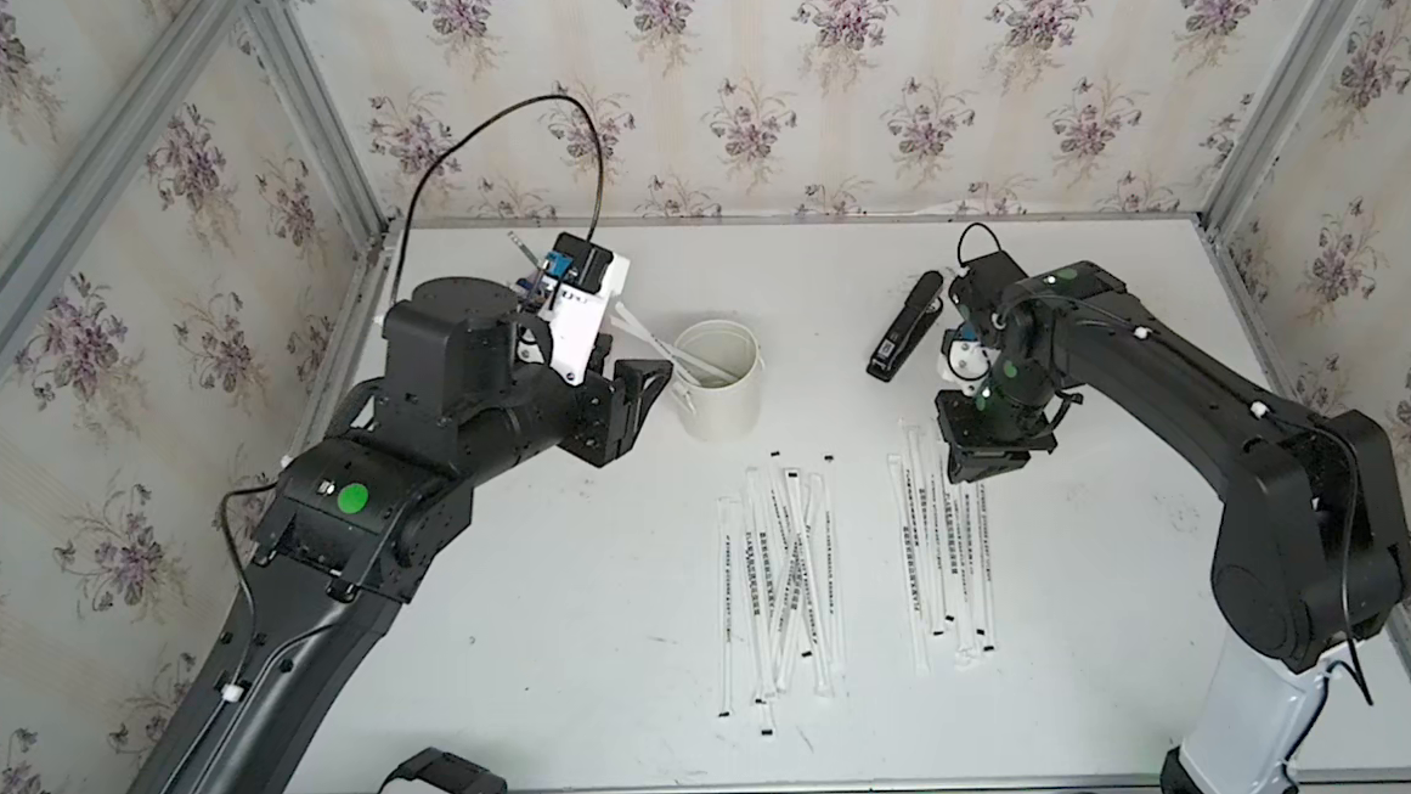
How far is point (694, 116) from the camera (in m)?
1.151
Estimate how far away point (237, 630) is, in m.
0.418
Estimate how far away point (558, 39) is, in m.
1.061
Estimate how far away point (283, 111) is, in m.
1.070
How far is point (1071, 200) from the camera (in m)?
1.267
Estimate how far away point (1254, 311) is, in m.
1.199
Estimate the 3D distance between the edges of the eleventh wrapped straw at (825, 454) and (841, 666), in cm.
22.3
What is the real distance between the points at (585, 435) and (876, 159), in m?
0.730
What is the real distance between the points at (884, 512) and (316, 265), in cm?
78.0
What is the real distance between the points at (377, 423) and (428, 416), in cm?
3.6
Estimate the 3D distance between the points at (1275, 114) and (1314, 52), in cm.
9.0
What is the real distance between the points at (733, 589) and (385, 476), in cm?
51.3
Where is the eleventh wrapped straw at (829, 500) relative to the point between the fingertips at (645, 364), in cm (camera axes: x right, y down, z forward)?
16.0, 16.5, 27.6
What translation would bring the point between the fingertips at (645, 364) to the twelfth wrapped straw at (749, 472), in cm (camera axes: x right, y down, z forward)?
7.3, 14.1, 30.5
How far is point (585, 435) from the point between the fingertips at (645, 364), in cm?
10.1
